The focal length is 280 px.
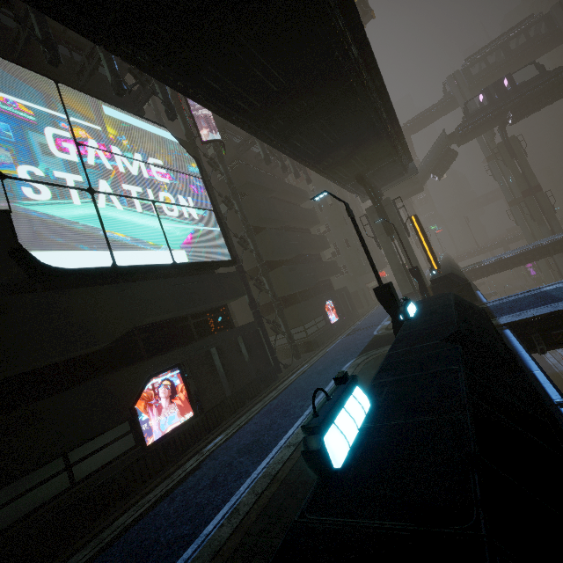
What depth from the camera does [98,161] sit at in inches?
444

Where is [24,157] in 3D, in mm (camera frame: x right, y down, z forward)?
(-8312, -3993, 9094)

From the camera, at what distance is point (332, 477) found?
2303 mm

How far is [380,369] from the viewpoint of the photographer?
4473mm

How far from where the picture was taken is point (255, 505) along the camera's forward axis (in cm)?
563

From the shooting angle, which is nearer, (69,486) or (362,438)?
(362,438)

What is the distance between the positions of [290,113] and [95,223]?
29.1 feet

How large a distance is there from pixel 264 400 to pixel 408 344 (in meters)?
9.16

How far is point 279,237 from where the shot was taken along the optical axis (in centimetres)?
2205

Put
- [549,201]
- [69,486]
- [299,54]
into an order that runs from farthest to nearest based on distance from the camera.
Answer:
[549,201] → [299,54] → [69,486]

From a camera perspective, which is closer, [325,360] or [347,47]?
[347,47]

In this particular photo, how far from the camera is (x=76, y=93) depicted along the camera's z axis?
11578 mm

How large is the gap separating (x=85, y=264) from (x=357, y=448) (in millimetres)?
10162

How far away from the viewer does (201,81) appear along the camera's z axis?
350 inches

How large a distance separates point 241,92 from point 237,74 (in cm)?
79

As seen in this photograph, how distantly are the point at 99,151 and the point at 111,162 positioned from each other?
0.51 metres

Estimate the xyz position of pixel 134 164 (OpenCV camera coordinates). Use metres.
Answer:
(-6.62, -5.24, 12.65)

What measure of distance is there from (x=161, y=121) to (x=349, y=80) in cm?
1825

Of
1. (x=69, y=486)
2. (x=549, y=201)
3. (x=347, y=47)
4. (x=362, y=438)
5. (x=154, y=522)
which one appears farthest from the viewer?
(x=549, y=201)

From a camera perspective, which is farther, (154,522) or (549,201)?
(549,201)

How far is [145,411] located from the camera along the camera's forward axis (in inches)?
373

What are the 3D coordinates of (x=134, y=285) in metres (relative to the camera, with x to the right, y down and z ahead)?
(-5.66, 0.15, 10.81)

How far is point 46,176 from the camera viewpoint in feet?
30.9
